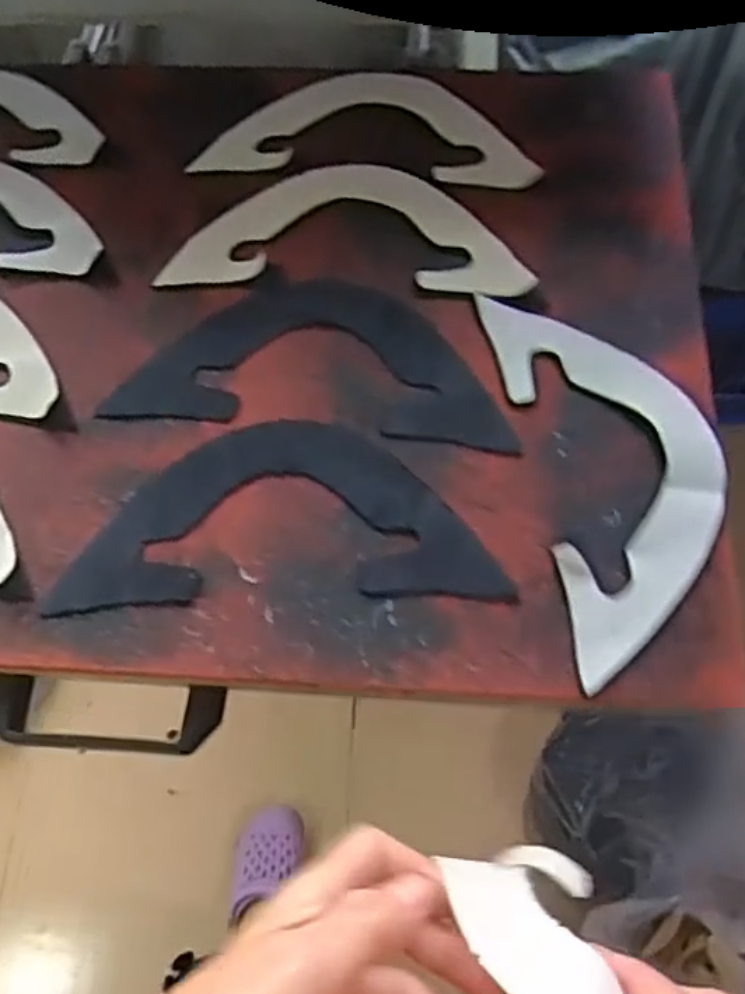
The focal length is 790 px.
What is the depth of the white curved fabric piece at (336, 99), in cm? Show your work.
Edge pixels: (191, 161), (539, 180)
Physical span ~ 27.0 cm
Apparent span = sqrt((539 - 191)**2 + (180 - 161)**2) = 349 px
Distance from the camera = focal length * physical span / apparent span = 790 * 27.0 / 349 = 61.1 cm
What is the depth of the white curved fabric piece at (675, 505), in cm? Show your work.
Edge pixels: (482, 296), (593, 696)
Physical span ~ 25.6 cm
Apparent span = sqrt((593 - 482)**2 + (696 - 296)**2) = 415 px
Distance from the camera = focal length * physical span / apparent span = 790 * 25.6 / 415 = 48.7 cm
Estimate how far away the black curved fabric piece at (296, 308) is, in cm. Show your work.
Edge pixels: (98, 409), (520, 449)
Physical span ~ 28.6 cm
Apparent span = sqrt((520 - 98)**2 + (449 - 409)**2) = 424 px
Distance from the camera = focal length * physical span / apparent span = 790 * 28.6 / 424 = 53.3 cm
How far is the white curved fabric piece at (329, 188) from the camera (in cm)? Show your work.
Edge pixels: (163, 267), (537, 282)
Physical span ~ 27.1 cm
Apparent span = sqrt((537 - 163)**2 + (282 - 267)**2) = 374 px
Distance from the camera = focal length * physical span / apparent span = 790 * 27.1 / 374 = 57.2 cm
